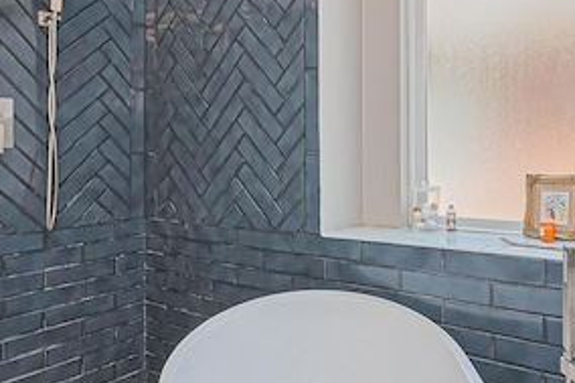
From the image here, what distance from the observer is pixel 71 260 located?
236cm

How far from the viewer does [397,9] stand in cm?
201

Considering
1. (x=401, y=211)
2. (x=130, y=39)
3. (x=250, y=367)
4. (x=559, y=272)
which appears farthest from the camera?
(x=130, y=39)

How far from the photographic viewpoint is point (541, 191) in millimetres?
1671

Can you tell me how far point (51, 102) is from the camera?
2.23m

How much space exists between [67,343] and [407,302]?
1434mm

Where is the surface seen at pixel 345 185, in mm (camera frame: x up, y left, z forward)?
(29, -239, 2079)

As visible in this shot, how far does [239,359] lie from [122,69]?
4.82 ft

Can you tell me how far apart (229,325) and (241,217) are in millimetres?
629

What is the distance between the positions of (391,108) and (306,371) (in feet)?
3.31

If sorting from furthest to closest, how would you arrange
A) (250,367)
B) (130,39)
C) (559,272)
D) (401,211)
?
1. (130,39)
2. (401,211)
3. (250,367)
4. (559,272)

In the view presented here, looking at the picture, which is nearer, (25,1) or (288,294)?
(288,294)

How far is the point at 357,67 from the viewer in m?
2.11

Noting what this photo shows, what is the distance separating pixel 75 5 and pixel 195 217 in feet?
3.33

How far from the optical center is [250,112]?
2.16 metres

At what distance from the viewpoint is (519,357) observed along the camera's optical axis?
1.51m

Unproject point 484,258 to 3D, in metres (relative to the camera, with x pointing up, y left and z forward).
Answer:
(-0.20, -0.60, 1.57)

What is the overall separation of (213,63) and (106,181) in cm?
71

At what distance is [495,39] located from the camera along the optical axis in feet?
6.03

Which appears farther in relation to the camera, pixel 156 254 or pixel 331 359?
pixel 156 254

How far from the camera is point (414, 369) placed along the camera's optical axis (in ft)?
5.04

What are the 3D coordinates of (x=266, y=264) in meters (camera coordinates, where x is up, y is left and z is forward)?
(-0.28, 0.07, 2.15)

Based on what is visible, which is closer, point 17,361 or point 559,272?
point 559,272
